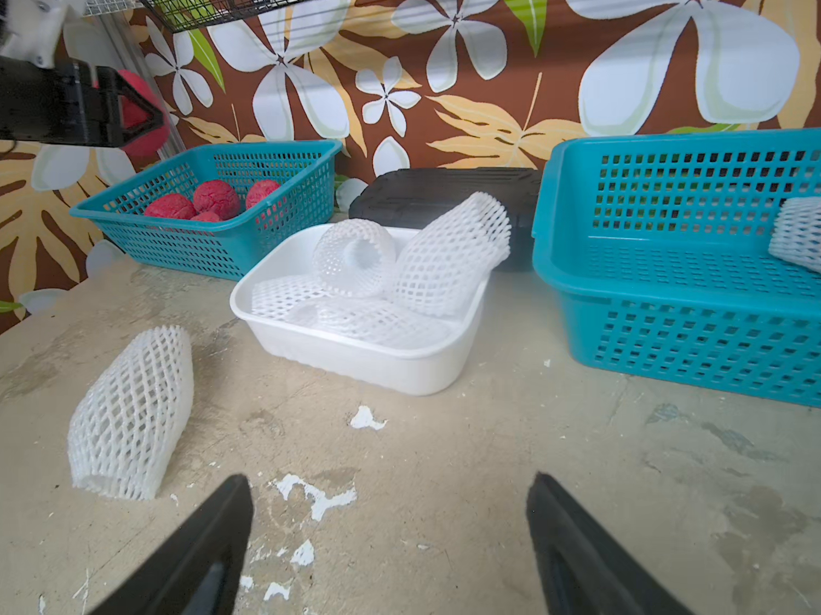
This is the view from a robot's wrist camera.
The black case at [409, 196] lies roughly 39.9 centimetres from the fingertips.
The lateral offset of the white plastic tray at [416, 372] from the gripper fingertips is 2.1 centimetres right.
